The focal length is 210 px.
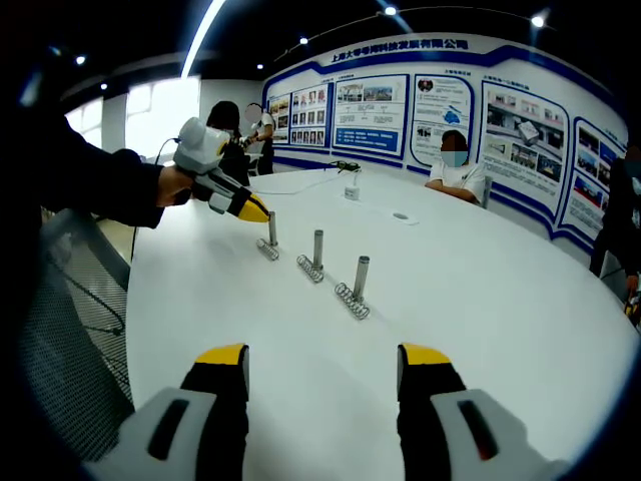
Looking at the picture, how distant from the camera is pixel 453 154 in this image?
117.8cm

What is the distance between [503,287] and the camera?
26.5 cm

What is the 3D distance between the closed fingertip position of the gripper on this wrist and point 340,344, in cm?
7.0

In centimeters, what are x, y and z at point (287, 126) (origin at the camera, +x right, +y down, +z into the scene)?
(-67.0, -228.1, 347.7)

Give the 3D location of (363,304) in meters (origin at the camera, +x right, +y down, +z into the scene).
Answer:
(0.044, 0.063, 0.227)

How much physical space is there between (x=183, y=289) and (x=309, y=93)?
3.65 m

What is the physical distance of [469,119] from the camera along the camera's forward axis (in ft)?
4.49

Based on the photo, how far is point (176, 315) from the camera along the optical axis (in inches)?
7.54

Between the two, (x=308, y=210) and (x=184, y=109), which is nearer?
(x=308, y=210)

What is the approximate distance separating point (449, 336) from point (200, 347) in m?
0.26

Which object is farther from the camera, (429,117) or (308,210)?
(429,117)

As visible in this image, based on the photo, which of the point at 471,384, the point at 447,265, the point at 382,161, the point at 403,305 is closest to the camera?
the point at 471,384

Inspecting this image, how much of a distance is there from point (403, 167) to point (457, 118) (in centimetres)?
87.8

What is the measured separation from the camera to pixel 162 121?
2.76 metres

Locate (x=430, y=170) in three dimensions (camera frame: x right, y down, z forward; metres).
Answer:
(1.129, -0.815, 1.927)

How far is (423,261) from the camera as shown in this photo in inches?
13.04

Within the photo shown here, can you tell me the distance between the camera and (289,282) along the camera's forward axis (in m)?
0.27

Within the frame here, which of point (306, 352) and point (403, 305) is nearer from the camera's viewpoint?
point (306, 352)

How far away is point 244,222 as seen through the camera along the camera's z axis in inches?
16.96

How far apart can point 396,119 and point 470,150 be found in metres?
0.92

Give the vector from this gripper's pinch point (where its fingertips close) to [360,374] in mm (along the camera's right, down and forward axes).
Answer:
(28, 48, 32)

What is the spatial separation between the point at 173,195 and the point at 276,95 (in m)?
4.49

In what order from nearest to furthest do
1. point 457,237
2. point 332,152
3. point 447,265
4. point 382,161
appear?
point 447,265, point 457,237, point 382,161, point 332,152

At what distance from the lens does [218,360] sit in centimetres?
8.2

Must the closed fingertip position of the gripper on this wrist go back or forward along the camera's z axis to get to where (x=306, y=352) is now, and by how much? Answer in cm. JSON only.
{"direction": "forward", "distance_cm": 5.1}

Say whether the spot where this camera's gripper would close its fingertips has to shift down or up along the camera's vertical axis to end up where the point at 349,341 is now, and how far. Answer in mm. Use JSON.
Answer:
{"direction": "down", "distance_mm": 29}

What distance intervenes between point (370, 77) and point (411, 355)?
9.616ft
